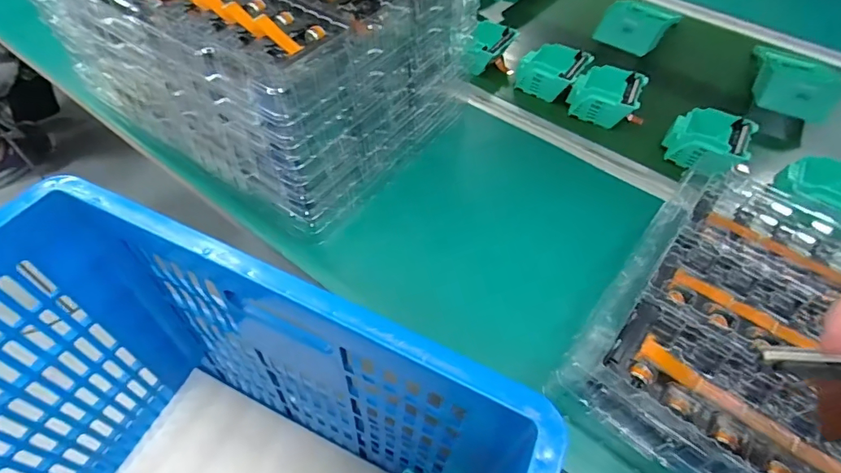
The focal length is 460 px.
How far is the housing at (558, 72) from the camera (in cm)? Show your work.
Opposite edges: (514, 87), (593, 56)
True size ≈ 11.3 cm
Size in the image = √((593 − 514)² + (87 − 56)²) = 85 px
Distance = focal length × true size ÷ size in the image = 460 × 11.3 ÷ 85 = 61.2 cm
